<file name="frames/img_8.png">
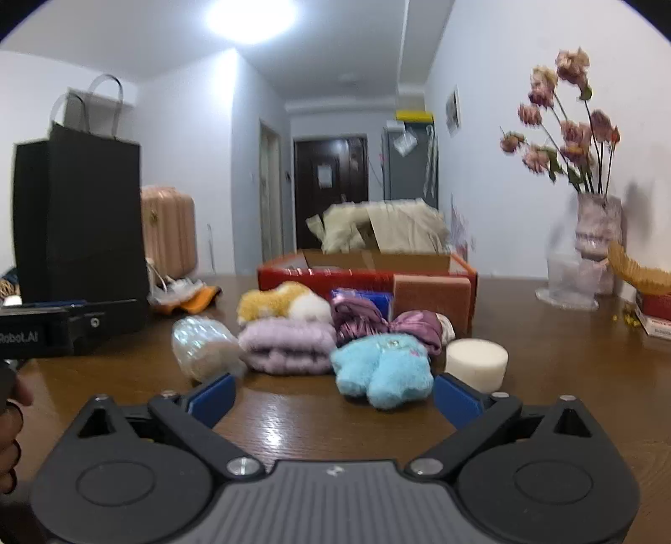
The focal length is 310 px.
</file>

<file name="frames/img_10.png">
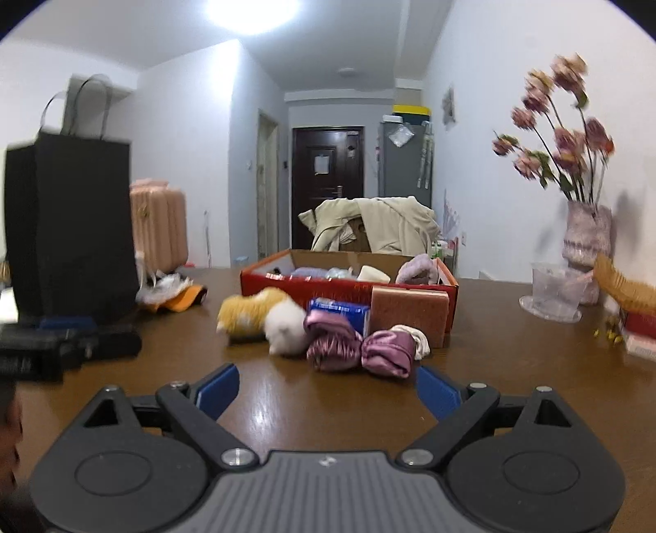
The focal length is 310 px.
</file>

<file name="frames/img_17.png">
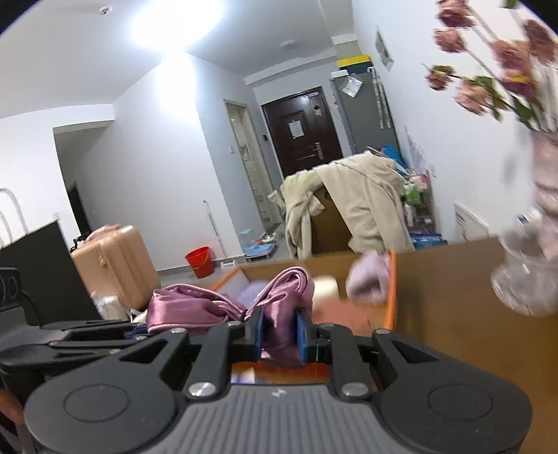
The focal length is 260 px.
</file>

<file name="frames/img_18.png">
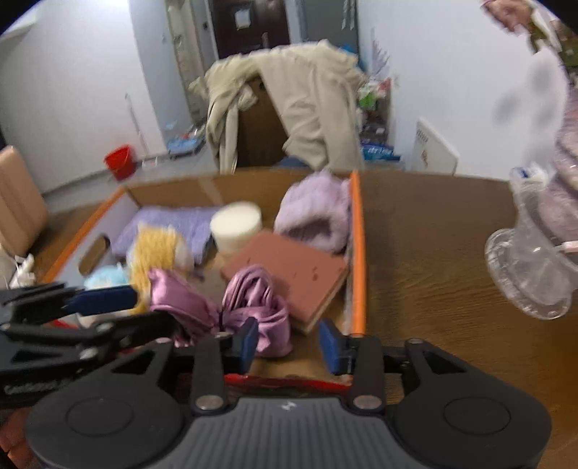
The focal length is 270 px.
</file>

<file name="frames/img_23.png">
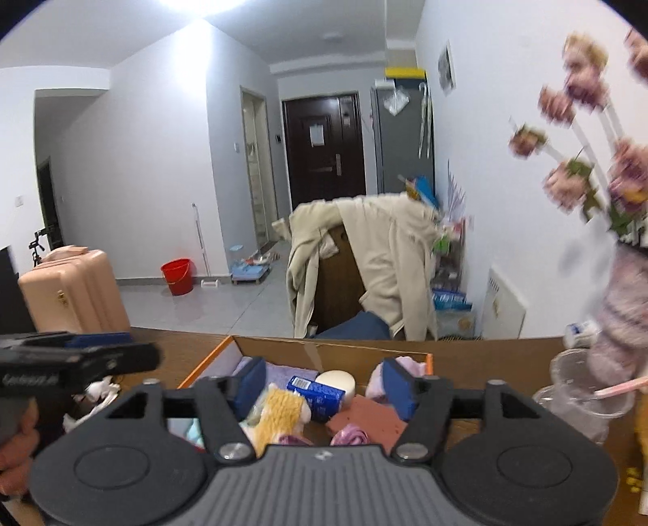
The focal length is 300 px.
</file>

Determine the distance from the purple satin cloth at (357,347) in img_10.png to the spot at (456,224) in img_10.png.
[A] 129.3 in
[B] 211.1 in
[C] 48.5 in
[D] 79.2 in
[D] 79.2 in
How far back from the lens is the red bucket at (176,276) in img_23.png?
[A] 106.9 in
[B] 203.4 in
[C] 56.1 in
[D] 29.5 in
[A] 106.9 in
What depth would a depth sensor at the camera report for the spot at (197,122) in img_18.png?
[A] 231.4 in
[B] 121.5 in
[B] 121.5 in
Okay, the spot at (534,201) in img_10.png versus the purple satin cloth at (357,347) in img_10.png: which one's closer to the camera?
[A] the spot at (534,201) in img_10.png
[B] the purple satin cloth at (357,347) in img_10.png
[B] the purple satin cloth at (357,347) in img_10.png
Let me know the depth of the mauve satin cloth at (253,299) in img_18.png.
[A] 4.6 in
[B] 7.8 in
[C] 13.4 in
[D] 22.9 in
[B] 7.8 in
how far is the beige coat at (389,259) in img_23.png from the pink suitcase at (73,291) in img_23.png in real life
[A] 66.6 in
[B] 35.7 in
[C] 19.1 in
[B] 35.7 in
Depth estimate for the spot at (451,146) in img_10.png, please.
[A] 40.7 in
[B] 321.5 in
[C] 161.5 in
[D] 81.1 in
[D] 81.1 in
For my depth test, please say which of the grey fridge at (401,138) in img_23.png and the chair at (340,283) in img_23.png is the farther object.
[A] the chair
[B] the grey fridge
[B] the grey fridge
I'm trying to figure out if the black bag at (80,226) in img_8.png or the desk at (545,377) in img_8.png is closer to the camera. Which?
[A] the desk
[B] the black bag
[A] the desk
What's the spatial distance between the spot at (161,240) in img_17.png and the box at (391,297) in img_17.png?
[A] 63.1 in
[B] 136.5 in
[B] 136.5 in
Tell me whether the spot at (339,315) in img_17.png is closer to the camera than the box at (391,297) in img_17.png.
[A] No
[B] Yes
[A] No
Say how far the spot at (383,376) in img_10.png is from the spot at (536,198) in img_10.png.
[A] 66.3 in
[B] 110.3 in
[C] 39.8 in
[C] 39.8 in
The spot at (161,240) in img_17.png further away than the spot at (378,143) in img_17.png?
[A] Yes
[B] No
[A] Yes
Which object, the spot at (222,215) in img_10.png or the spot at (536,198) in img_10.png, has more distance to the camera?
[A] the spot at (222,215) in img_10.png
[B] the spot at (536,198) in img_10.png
[A] the spot at (222,215) in img_10.png
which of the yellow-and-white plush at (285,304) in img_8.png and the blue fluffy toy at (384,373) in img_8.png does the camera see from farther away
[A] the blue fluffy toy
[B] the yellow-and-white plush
[B] the yellow-and-white plush
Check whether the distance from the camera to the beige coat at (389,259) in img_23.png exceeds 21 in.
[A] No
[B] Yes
[B] Yes
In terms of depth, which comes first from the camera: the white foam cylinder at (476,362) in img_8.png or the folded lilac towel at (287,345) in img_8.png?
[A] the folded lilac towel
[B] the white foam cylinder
[B] the white foam cylinder
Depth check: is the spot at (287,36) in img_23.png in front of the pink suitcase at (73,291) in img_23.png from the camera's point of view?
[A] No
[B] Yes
[A] No
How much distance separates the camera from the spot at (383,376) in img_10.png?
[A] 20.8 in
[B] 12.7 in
[B] 12.7 in
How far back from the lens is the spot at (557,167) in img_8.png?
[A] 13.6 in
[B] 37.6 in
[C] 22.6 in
[C] 22.6 in
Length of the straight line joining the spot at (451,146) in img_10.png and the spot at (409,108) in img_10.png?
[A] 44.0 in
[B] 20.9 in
[A] 44.0 in
